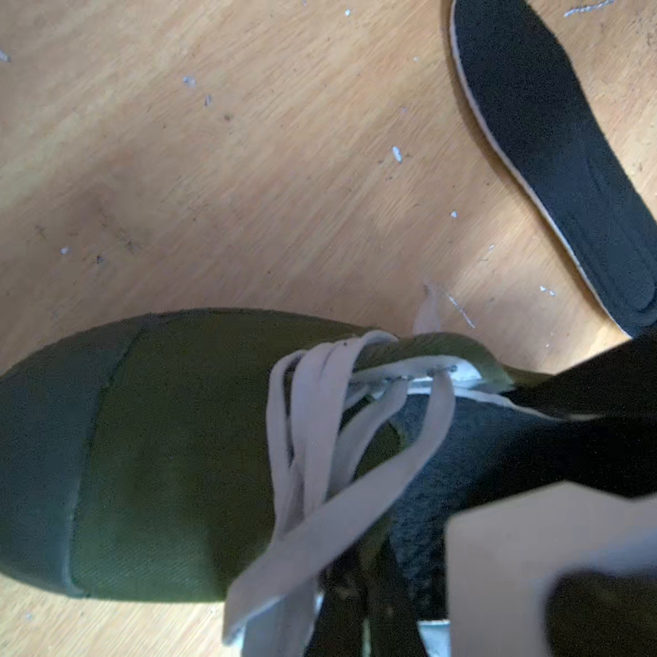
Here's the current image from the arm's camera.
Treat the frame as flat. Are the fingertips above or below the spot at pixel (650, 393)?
Below

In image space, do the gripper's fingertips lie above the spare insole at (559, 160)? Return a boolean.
False

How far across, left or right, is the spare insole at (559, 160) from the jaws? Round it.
Right: 0.13 m

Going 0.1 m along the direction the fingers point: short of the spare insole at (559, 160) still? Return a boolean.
True

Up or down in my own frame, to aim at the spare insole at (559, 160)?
Up

